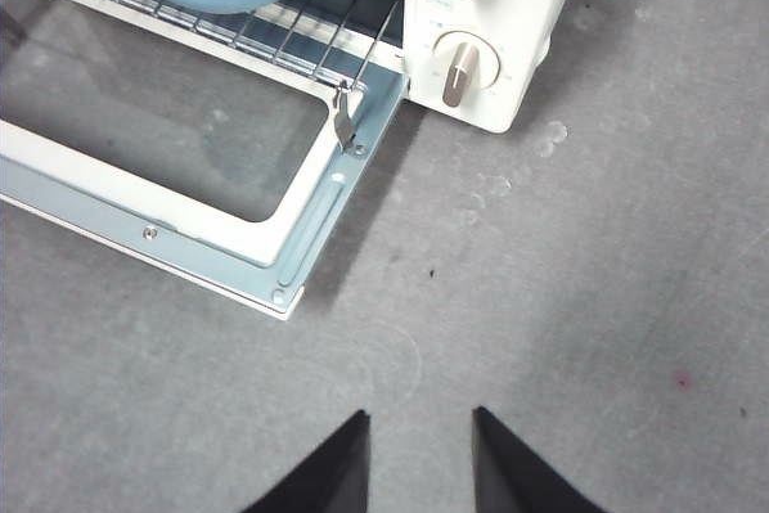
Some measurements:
fingertip distance (the oven): 30.7 cm.
fingertip distance (the blue bowl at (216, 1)): 26.3 cm.
